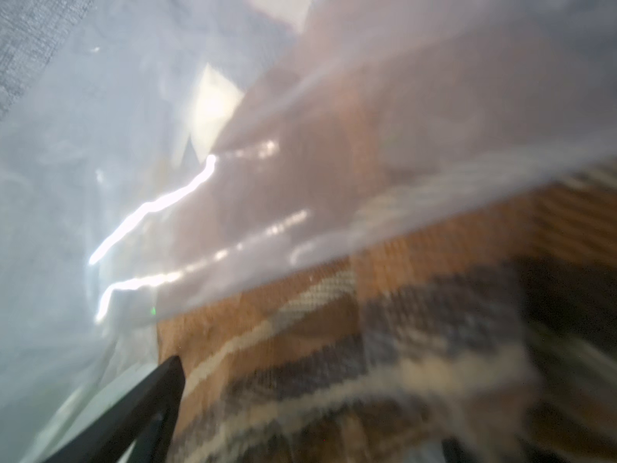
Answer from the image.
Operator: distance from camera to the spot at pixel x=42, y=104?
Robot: Along the camera's viewing axis, the spot at pixel x=42, y=104 is 0.428 m out.
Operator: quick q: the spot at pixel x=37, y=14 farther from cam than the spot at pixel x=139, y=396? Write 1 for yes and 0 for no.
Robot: 1
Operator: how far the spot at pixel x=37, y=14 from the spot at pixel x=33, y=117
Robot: The real-world distance between the spot at pixel x=37, y=14 and the spot at pixel x=33, y=117 is approximately 0.154 m.
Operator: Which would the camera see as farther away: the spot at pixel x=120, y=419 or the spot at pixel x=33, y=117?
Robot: Comparing the spot at pixel x=120, y=419 with the spot at pixel x=33, y=117, the object at greater depth is the spot at pixel x=33, y=117.
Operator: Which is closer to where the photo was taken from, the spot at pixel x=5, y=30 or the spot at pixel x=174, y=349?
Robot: Between the spot at pixel x=174, y=349 and the spot at pixel x=5, y=30, the nearer to the camera turns out to be the spot at pixel x=174, y=349.
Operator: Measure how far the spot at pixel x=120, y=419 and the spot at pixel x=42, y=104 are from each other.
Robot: The actual distance between the spot at pixel x=120, y=419 and the spot at pixel x=42, y=104 is close to 0.587 m.
